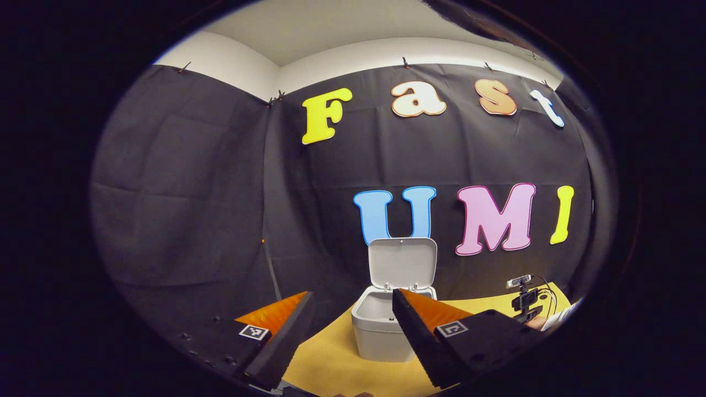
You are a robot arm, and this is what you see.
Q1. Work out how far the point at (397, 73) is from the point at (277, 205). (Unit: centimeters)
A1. Looks like 98.8 centimeters.

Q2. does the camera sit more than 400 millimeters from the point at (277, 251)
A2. yes

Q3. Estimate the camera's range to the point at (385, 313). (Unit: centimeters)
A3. Roughly 49.6 centimeters.

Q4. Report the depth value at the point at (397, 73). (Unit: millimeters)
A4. The point at (397, 73) sits about 646 millimeters away.

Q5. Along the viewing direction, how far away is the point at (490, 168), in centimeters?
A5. It's about 51.8 centimeters away.

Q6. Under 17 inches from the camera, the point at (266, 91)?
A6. no

